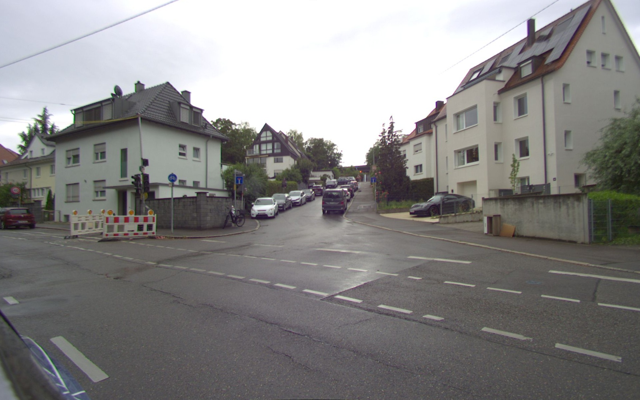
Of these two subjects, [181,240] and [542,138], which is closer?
[181,240]

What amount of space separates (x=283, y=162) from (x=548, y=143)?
5174 centimetres

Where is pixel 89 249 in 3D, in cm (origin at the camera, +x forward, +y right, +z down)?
(1183, -802, 176)

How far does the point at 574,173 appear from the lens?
21.6 meters

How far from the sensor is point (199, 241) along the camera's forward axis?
14381mm

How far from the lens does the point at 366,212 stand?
92.4 ft

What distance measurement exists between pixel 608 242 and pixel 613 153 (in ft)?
13.6

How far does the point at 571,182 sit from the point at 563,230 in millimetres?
13731

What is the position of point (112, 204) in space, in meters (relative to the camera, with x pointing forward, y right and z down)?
(25.78, -15.66, 0.44)

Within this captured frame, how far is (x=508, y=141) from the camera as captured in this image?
2473 centimetres

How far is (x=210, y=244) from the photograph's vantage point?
502 inches

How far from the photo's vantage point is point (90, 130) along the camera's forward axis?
2668cm

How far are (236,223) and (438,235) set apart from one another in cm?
1069

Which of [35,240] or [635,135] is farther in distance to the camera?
[35,240]

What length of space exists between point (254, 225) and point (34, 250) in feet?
36.7

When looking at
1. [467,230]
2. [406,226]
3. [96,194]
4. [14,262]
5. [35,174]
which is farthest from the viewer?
[35,174]

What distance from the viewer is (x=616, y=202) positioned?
10412 mm

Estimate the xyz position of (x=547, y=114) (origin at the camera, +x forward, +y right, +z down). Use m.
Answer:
(21.78, 15.23, -5.39)

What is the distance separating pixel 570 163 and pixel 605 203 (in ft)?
44.6

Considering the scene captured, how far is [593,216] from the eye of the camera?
399 inches

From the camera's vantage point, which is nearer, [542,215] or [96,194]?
[542,215]

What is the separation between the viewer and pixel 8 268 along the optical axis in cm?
822

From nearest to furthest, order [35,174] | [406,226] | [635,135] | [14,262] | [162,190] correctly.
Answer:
1. [14,262]
2. [635,135]
3. [406,226]
4. [162,190]
5. [35,174]
